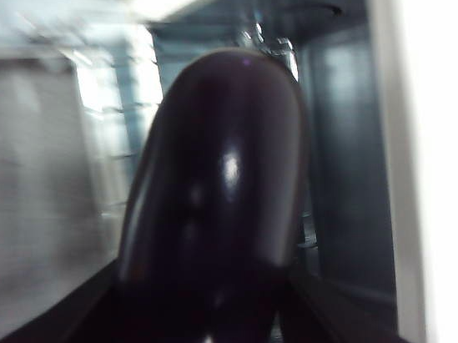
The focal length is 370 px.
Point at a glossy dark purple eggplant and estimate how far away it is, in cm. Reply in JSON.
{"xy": [206, 254], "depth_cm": 7.9}
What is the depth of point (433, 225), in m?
0.12
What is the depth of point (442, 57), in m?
0.11
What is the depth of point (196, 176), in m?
0.08
